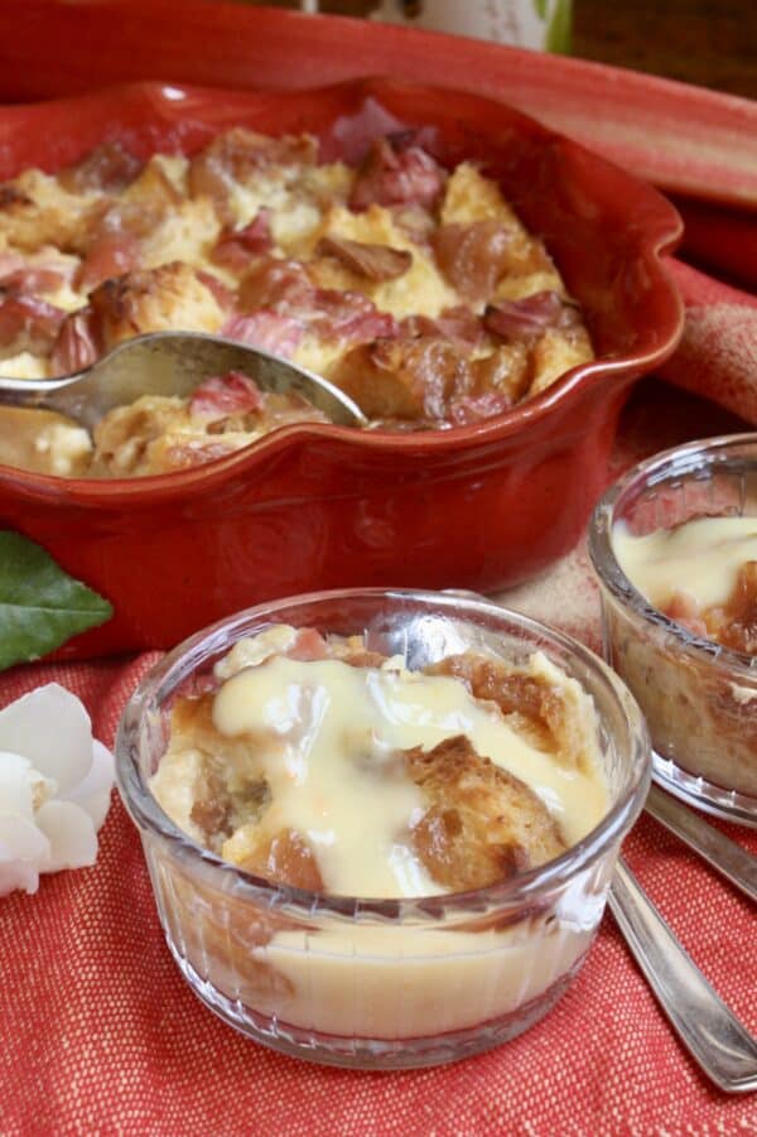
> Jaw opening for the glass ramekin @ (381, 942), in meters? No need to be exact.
Around 0.10 meters across.
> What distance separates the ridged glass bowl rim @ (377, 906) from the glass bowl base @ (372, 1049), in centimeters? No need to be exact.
~4 centimeters
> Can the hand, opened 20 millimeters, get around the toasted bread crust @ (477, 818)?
No.
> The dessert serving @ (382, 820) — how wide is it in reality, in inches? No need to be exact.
About 4 inches.
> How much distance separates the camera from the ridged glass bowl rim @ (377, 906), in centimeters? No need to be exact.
Around 42 centimeters.
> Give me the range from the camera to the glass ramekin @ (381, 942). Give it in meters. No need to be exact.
Around 0.42 meters.
